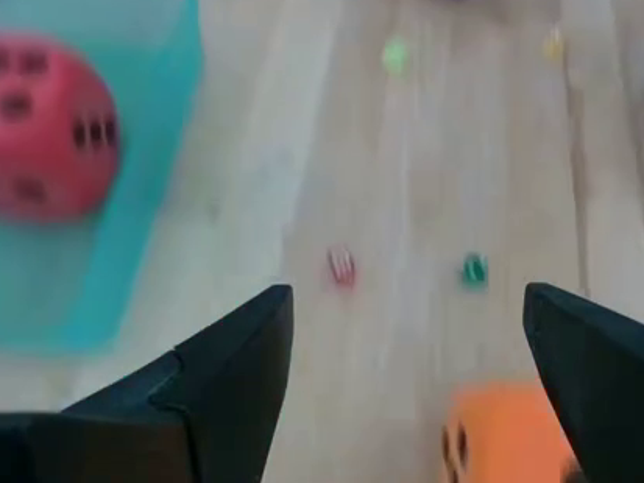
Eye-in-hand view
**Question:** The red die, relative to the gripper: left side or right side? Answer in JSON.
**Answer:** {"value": "left"}

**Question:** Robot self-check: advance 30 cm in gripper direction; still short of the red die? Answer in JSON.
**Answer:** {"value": false}

